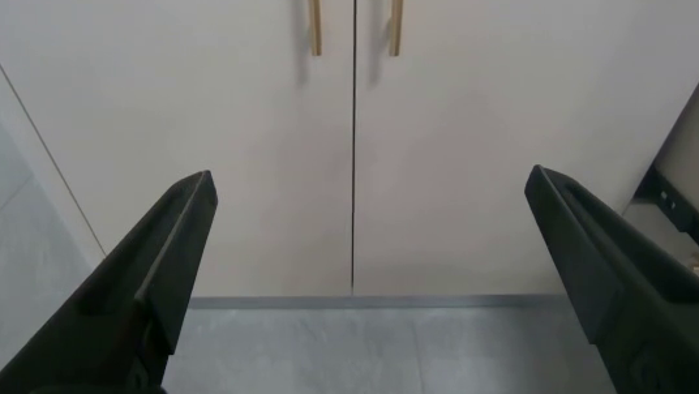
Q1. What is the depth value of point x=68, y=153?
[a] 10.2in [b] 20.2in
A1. b

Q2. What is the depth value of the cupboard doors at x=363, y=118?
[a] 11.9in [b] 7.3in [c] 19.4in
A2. c

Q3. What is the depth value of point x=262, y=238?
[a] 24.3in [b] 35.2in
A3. a

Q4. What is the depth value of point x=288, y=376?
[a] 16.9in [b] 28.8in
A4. b

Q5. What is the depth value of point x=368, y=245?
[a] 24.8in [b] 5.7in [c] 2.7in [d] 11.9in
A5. a

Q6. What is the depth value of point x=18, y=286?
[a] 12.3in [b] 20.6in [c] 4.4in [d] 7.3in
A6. b

